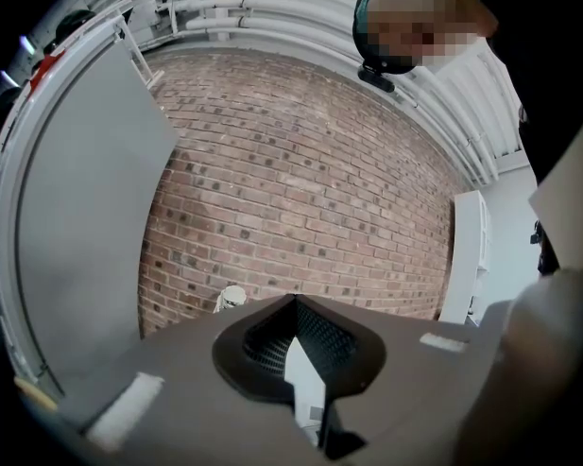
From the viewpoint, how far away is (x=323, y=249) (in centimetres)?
64.6

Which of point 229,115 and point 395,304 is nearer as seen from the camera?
point 229,115

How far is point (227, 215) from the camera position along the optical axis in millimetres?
564

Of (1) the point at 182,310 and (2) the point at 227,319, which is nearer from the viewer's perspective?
(2) the point at 227,319

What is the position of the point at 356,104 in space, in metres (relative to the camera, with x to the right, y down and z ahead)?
(0.446, -0.875, 0.716)

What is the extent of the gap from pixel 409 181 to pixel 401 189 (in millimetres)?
133

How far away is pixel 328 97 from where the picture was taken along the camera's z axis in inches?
26.51

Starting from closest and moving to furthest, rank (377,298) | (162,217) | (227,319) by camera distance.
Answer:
(227,319) < (162,217) < (377,298)

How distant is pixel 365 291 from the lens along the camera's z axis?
69.2cm

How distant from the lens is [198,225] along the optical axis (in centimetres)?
54.0

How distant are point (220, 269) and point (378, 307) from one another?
867 millimetres

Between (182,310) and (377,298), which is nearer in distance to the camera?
(182,310)

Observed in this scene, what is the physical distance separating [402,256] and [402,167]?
0.593 m

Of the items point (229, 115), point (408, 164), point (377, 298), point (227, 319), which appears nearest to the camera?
point (227, 319)

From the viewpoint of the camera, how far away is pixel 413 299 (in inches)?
30.82

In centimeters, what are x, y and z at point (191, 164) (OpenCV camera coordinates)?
(-45.3, -30.4, 53.0)

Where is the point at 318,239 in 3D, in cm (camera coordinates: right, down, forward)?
(12.4, 3.0, 64.1)

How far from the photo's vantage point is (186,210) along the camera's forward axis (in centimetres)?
52.8

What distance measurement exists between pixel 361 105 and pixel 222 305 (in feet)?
4.554

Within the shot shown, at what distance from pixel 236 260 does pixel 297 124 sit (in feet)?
2.383

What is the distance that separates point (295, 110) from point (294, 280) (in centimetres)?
87.7

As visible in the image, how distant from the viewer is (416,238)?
0.784 meters

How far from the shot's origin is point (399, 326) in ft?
0.178
